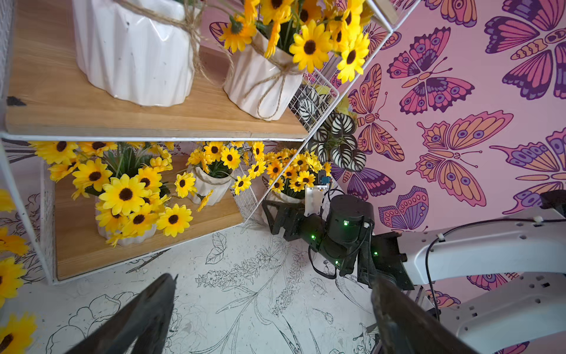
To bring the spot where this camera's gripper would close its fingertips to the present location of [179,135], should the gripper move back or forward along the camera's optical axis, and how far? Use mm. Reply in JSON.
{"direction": "forward", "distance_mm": 85}

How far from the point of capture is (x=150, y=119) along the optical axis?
167mm

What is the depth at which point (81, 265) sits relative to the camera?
27.0 cm

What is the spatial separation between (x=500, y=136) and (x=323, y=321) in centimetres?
60.6

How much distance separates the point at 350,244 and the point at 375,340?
0.29 meters

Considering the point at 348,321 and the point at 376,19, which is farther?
the point at 348,321

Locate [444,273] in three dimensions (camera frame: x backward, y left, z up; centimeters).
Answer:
(-29.5, -25.5, -13.9)

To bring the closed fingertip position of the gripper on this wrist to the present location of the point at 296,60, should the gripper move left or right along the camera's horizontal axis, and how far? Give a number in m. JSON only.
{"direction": "right", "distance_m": 0.021}

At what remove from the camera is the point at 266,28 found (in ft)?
0.56

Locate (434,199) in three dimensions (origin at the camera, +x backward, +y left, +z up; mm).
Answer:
(-608, -493, -75)

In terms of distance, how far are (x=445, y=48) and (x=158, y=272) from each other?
85.0cm

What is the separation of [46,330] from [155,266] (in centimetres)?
12.0

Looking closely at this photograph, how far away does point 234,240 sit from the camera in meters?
0.41

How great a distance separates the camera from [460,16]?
1.722ft

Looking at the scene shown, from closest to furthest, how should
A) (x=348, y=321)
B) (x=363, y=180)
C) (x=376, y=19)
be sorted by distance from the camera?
(x=376, y=19) < (x=348, y=321) < (x=363, y=180)

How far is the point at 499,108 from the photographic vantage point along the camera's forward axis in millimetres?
494

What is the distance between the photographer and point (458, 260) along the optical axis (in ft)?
0.93

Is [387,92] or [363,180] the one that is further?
[363,180]

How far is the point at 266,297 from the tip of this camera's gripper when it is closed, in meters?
0.33

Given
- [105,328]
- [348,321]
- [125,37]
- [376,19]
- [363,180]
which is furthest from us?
[363,180]

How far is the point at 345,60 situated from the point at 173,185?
0.27m

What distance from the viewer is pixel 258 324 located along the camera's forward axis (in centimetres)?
34.3

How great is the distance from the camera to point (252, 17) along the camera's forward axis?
0.498 feet

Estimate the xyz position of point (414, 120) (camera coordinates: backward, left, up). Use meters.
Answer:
(-0.621, -0.443, 0.156)

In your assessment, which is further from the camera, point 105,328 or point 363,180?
point 363,180

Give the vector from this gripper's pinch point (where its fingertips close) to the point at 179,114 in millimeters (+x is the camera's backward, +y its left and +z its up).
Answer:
(-92, 90, 103)

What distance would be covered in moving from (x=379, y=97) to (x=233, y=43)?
655mm
